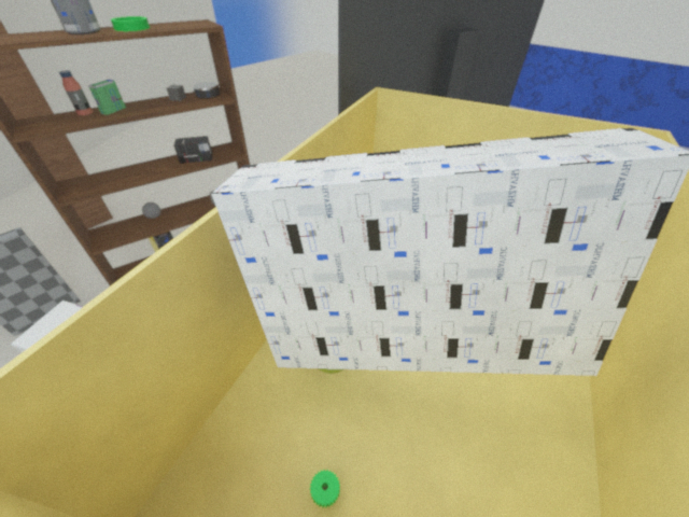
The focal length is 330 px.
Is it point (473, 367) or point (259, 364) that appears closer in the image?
point (473, 367)

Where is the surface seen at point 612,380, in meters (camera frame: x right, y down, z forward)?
(0.290, 0.133, 0.359)

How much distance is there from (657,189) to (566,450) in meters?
0.290

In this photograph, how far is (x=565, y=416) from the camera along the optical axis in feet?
1.224

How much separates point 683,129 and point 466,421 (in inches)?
42.30

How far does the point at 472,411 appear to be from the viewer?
0.375 metres

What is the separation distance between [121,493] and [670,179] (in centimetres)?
45.7

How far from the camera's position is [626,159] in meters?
0.191

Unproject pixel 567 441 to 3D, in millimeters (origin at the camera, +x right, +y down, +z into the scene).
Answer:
(239, 195, 354)

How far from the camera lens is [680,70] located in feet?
2.756

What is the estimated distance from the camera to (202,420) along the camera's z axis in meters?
0.359

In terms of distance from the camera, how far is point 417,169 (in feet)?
0.728

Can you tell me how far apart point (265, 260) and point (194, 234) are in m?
0.060

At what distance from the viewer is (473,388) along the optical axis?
39.6cm

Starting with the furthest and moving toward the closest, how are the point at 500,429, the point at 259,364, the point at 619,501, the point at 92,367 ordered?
the point at 259,364 → the point at 500,429 → the point at 619,501 → the point at 92,367

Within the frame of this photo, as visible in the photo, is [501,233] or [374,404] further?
[374,404]

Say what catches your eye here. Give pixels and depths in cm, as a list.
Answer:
- box (452,251): 24.0 cm
- gear (328,493): 30.7 cm

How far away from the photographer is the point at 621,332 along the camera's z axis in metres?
0.371
